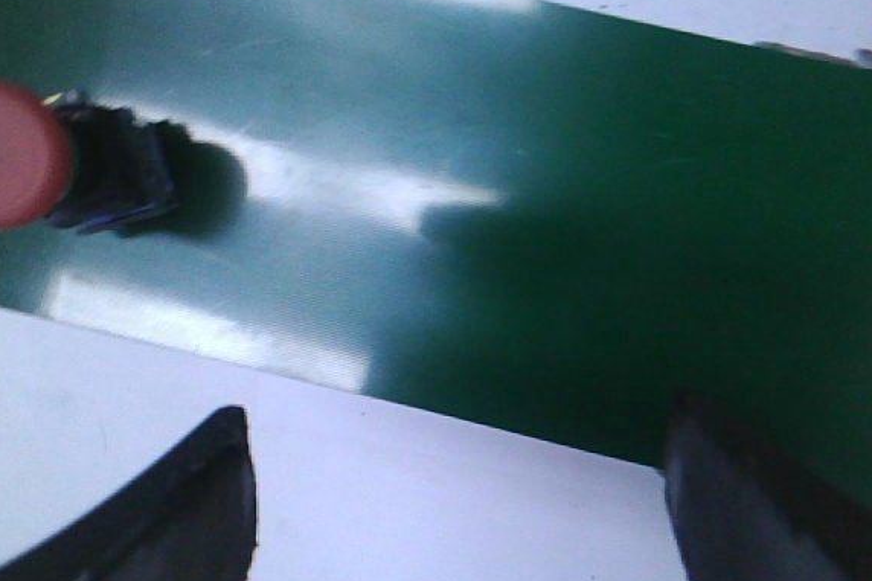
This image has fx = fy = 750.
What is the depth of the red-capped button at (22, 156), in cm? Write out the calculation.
Real size: about 3.1 cm
Endpoints: (22, 87), (22, 224)
Apparent size = 224 - 87 = 137 px
Distance = focal length * real size / apparent size = 750 * 3.1 / 137 = 17.0 cm
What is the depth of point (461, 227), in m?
0.258
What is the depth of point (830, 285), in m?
0.256
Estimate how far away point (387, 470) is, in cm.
33.5
